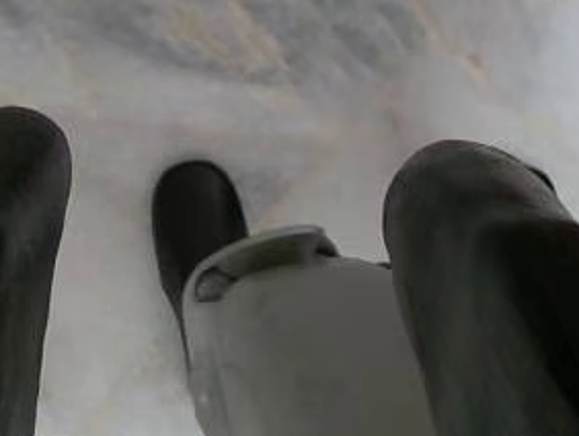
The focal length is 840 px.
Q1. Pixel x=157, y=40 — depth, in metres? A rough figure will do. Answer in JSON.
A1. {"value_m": 0.62}

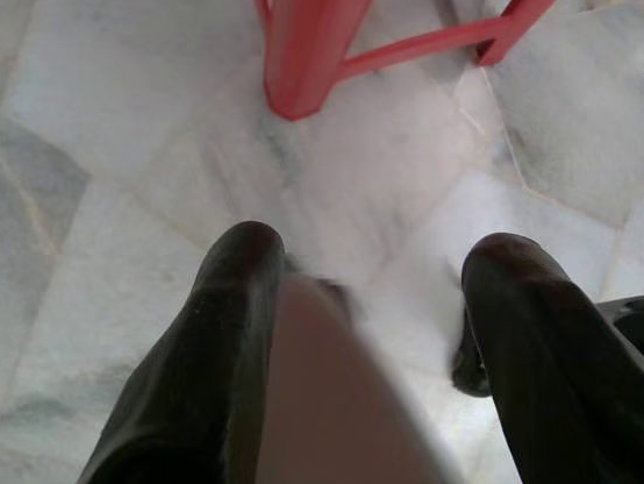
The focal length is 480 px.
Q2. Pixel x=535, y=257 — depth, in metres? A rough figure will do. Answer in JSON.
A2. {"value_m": 0.09}

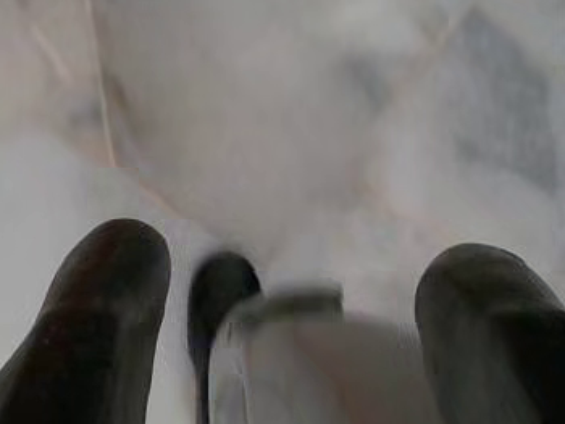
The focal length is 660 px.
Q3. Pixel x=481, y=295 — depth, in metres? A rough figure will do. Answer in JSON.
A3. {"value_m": 0.09}

